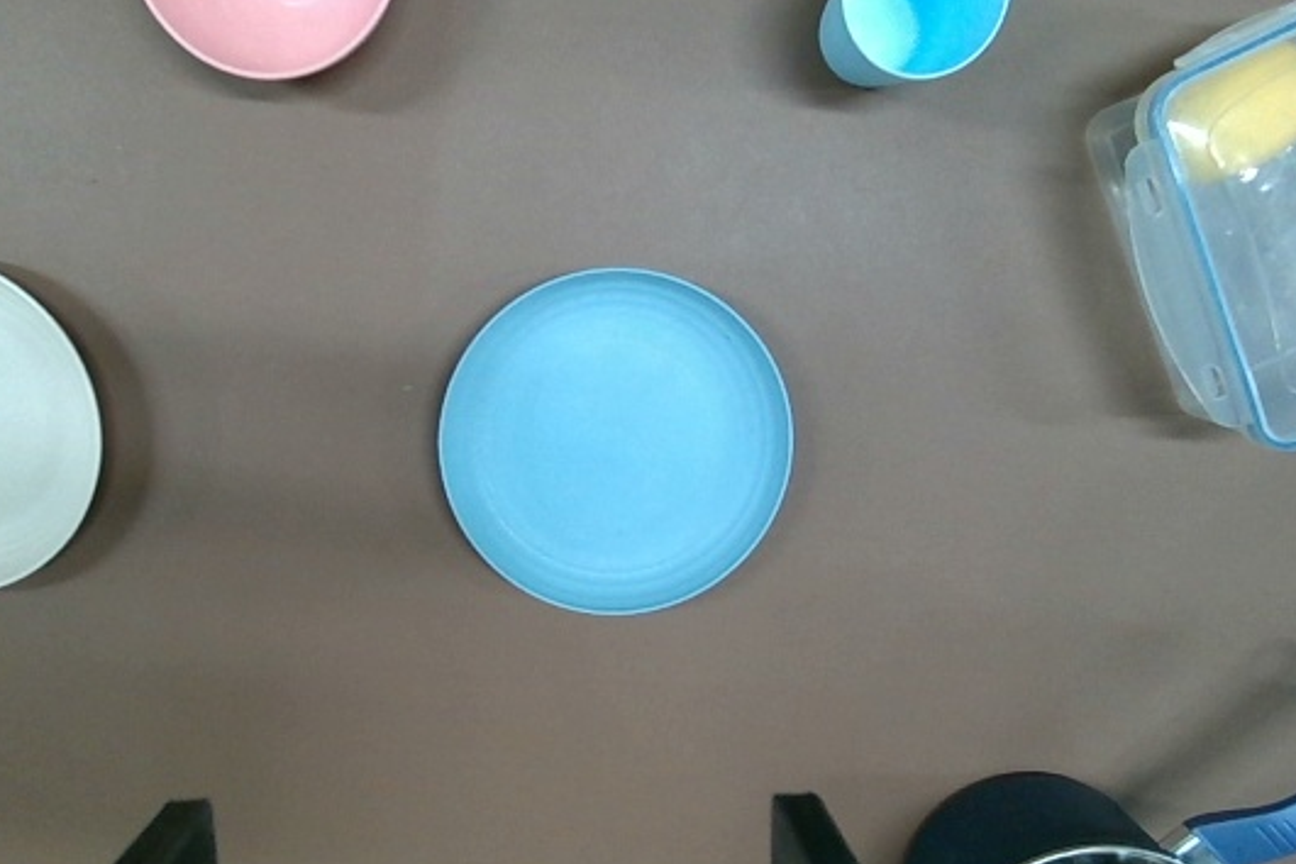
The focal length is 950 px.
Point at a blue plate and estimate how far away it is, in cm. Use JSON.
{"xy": [616, 418], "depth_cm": 55.1}
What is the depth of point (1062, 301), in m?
0.537
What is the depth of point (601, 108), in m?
0.519
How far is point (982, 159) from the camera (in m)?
0.522
